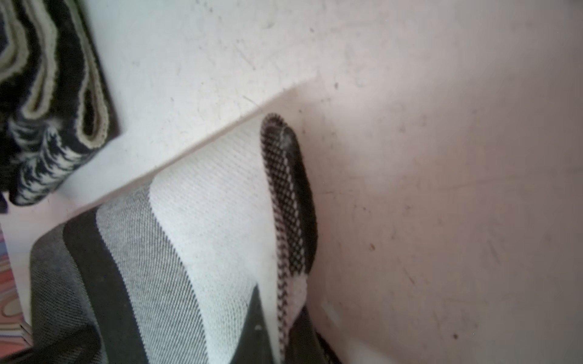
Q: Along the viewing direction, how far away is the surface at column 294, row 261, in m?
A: 0.071
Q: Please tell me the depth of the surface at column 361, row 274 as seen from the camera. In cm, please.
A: 8.5
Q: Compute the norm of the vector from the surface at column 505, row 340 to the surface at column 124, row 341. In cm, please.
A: 20.8
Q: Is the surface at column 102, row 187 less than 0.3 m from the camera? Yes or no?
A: Yes.
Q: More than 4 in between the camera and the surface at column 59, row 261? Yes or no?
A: Yes.
